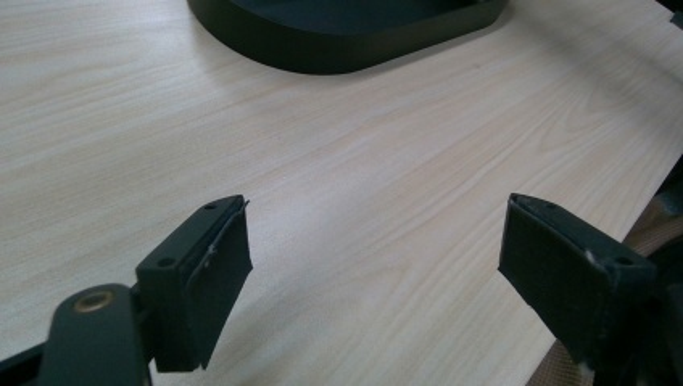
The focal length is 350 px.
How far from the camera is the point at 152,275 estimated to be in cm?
6.5

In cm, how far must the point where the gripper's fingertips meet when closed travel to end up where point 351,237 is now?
5.4

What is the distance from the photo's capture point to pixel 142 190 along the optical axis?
15.1 centimetres

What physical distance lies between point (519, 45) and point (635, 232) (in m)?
0.175

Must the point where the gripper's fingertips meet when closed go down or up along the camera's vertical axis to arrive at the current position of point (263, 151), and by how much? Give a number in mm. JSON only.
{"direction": "up", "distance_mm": 28}

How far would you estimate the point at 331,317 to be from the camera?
144 mm

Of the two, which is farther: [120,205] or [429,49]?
[429,49]

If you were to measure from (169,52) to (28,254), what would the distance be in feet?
0.402

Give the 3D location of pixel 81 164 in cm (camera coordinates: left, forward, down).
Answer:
(11.2, 14.9, -1.2)

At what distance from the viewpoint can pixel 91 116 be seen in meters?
0.162

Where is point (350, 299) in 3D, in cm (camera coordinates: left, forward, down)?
(-0.4, 15.0, 4.6)

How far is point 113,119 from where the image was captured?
0.164m

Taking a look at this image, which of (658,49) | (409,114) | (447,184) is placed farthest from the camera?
(658,49)

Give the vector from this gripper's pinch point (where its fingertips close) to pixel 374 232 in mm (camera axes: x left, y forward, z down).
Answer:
(-6, 56, 12)

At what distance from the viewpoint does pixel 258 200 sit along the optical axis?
16.3 centimetres

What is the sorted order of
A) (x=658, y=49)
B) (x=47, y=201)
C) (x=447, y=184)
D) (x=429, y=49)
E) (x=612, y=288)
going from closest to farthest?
(x=612, y=288), (x=47, y=201), (x=447, y=184), (x=429, y=49), (x=658, y=49)

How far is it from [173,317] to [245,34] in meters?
0.172

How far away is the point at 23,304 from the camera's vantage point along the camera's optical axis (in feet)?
0.393

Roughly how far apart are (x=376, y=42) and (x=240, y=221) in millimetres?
165

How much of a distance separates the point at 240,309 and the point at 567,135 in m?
0.249

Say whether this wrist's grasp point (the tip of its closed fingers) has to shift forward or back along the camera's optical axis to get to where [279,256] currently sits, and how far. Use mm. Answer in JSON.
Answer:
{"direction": "forward", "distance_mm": 38}

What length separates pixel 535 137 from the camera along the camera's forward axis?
24.0cm

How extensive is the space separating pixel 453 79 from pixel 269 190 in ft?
0.533

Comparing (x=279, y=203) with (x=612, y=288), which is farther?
(x=279, y=203)

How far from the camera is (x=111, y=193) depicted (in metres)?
0.146

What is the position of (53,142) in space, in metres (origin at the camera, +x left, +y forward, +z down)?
(0.125, 0.151, -0.022)
